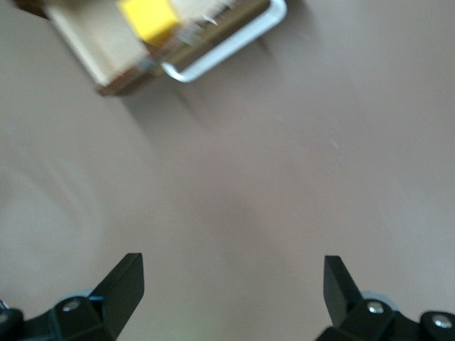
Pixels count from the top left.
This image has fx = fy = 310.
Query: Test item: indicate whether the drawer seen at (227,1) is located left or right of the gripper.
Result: left
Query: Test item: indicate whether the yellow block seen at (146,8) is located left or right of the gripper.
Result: left
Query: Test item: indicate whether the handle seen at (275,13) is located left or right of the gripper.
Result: right
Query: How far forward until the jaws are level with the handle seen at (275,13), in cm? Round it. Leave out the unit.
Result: 23
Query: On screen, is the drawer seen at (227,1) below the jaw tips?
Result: no
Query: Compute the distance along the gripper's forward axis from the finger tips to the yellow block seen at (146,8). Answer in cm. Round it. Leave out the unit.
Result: 22
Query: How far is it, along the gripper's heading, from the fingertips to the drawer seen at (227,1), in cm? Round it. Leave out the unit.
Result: 21
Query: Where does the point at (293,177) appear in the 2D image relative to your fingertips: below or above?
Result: above
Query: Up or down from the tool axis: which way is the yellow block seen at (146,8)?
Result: up
